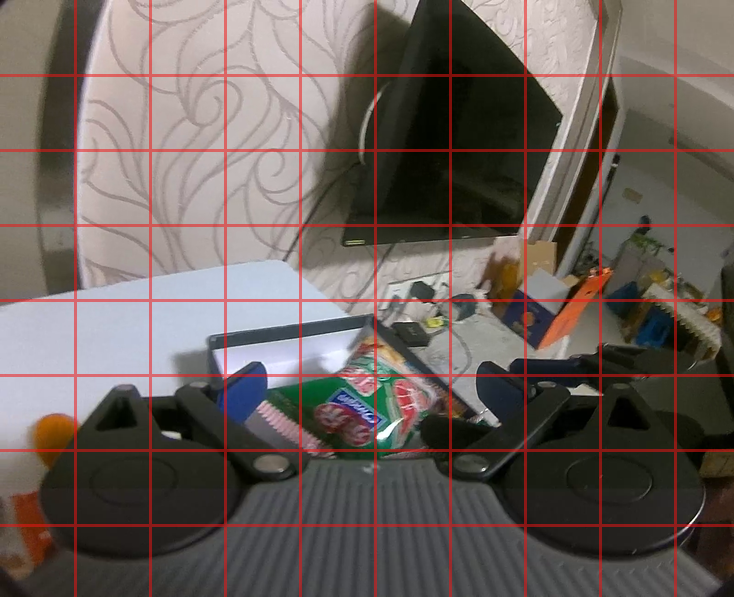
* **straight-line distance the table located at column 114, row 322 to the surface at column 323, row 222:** 46 cm
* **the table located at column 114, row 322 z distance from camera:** 27 cm
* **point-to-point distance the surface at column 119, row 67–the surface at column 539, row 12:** 122 cm
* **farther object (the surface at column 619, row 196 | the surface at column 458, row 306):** The surface at column 619, row 196
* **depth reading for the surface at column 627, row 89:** 241 cm
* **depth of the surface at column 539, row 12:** 79 cm
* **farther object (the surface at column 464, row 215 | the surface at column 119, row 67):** The surface at column 464, row 215
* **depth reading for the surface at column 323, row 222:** 67 cm
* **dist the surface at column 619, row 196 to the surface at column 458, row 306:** 424 cm
